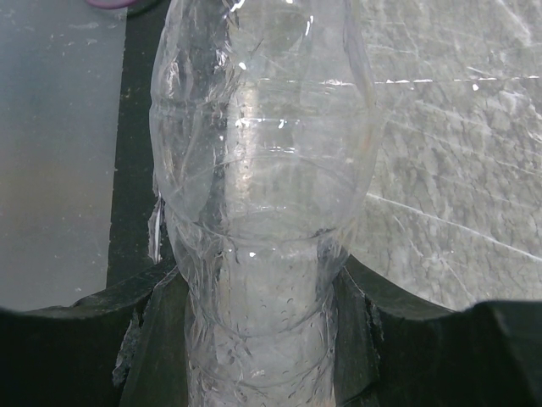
How big is the depth gap between point (53, 203) and point (377, 345) in m? -> I'd say 0.290 m.
How big is the depth gap between point (59, 147) and point (493, 178) in m? -> I'd say 0.048 m.
i need the depth for point (69, 133)
Give it in m. -> 0.365 m.
Between point (83, 229) and point (59, 147), how far is it in m? -> About 0.098 m.
How much distance separates the camera from point (93, 194) in m? -> I'd estimate 0.351 m.
So is point (83, 229) further from the camera than 0.2 m, would you say? Yes or no? -> yes
